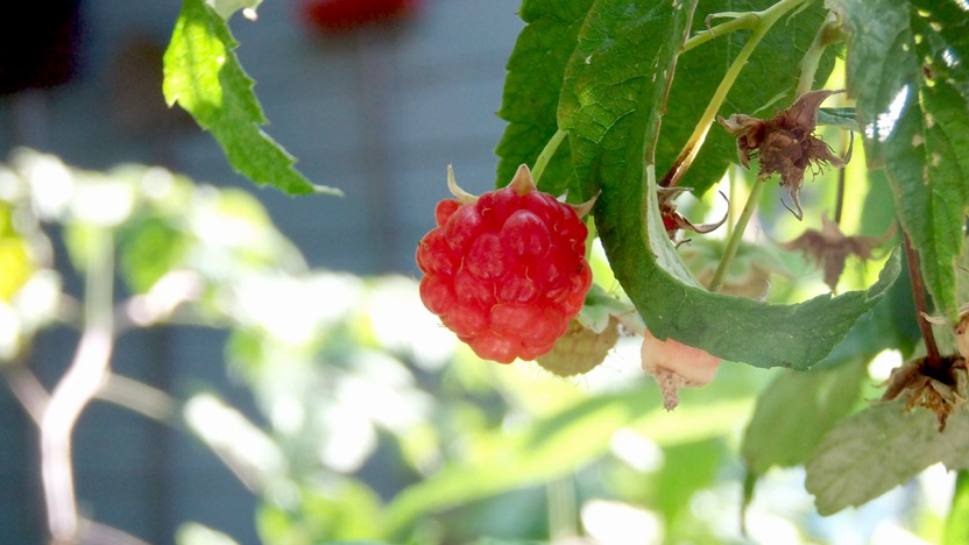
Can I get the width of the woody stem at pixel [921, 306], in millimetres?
~1 millimetre
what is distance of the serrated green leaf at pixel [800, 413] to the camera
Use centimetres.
~21.7 centimetres
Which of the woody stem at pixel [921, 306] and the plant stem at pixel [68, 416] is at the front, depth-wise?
the woody stem
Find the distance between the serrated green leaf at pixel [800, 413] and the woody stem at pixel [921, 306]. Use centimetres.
~5.7 centimetres
